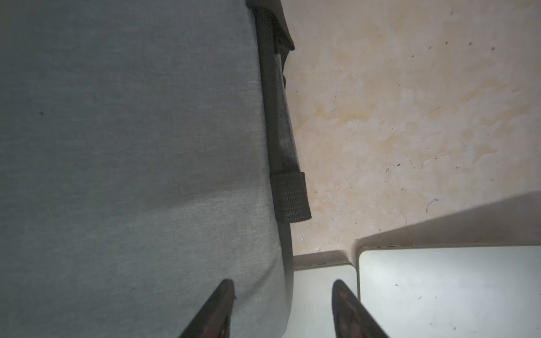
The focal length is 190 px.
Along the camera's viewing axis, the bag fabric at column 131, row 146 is 110 mm out.
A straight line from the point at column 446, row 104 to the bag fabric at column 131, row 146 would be 268 mm long.
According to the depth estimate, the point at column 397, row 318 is 203 mm from the camera.
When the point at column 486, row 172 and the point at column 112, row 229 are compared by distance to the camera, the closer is the point at column 112, row 229.
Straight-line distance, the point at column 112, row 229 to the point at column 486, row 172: 330 mm.
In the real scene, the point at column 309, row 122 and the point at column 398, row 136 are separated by 90 mm, point to point.
